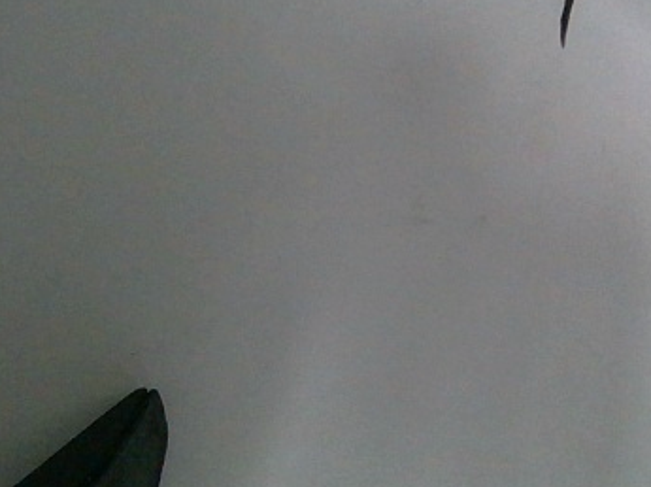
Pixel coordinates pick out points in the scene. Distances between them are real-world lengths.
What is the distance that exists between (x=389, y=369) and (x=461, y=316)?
0.82 inches

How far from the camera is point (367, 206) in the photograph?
0.409 ft

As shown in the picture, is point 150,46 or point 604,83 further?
point 604,83

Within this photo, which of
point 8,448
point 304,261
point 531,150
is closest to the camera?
point 8,448

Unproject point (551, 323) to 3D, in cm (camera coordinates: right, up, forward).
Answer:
(5.1, -1.8, 16.5)

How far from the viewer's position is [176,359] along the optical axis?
0.10 m

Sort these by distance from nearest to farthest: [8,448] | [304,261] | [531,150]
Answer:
[8,448] < [304,261] < [531,150]

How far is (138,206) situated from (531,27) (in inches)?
3.67

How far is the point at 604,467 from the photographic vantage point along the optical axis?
0.19 meters

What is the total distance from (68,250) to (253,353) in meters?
0.03

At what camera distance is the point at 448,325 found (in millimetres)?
140

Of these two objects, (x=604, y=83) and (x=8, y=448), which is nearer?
(x=8, y=448)

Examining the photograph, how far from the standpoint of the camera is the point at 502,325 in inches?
5.99

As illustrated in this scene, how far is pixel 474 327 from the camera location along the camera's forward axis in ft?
0.48

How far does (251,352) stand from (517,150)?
7.3 cm

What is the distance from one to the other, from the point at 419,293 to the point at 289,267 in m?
0.03

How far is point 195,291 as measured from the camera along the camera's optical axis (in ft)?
0.34

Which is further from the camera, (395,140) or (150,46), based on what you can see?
(395,140)

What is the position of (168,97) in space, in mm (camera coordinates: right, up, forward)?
(-20, 19, 101)

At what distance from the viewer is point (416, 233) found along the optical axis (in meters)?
0.13

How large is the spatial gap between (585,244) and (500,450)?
52 mm

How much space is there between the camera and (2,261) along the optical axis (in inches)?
3.50

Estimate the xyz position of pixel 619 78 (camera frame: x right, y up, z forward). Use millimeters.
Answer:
(72, 40, 178)
